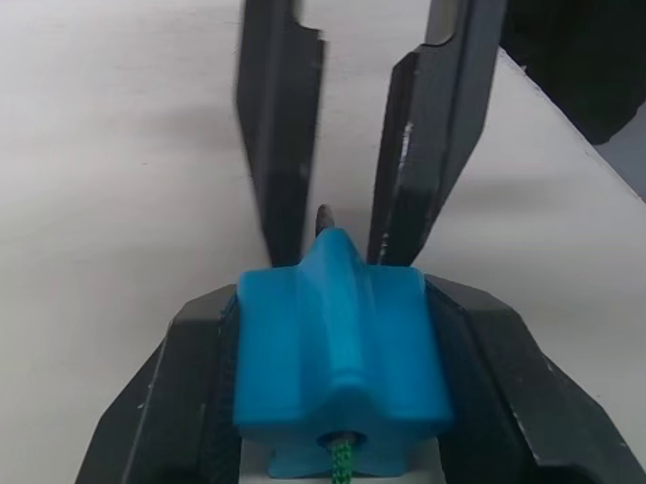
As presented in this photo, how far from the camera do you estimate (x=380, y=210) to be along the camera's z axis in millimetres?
102

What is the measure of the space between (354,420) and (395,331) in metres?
0.02

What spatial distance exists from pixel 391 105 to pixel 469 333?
0.155ft

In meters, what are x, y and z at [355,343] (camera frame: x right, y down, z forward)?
(0.004, 0.013, 0.071)

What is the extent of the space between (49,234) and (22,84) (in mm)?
77

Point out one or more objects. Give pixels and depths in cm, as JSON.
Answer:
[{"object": "blue block", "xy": [337, 374], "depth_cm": 6.7}]

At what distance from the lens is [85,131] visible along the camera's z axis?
0.15 m

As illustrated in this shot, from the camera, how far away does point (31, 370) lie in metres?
0.10

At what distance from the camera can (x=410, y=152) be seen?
0.306 ft

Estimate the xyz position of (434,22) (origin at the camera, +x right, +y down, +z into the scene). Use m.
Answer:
(0.020, -0.040, 0.100)

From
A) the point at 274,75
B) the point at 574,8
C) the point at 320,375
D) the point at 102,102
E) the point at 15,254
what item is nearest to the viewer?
the point at 320,375

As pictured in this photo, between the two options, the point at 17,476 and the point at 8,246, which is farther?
the point at 8,246

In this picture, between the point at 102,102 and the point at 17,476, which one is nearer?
the point at 17,476

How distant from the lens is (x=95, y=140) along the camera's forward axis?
151 millimetres

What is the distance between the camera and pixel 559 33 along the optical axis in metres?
0.91

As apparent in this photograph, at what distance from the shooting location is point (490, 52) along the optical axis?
3.62 inches

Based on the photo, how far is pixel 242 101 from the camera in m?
0.10

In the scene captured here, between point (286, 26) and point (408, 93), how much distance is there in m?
0.02
